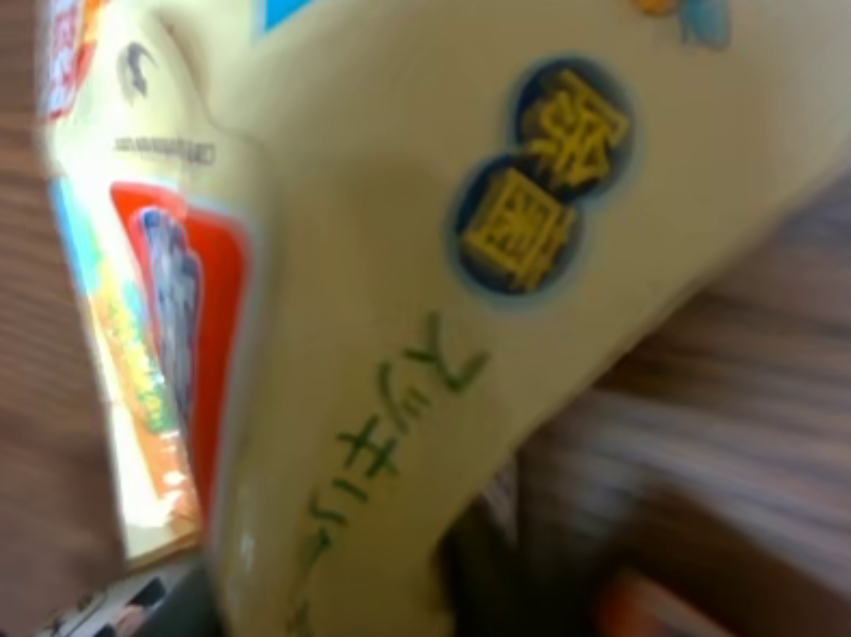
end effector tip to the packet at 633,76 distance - 0.068 m
